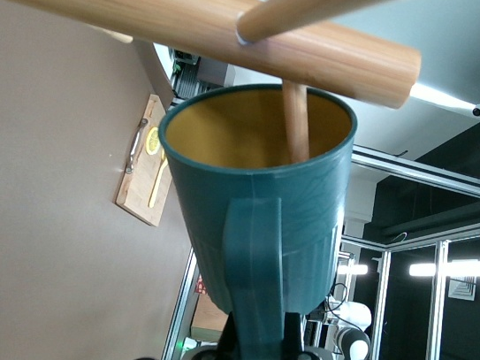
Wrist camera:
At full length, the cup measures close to 10.7 centimetres.
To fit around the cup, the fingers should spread 6.4 centimetres.
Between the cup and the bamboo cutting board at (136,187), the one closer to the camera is the cup.
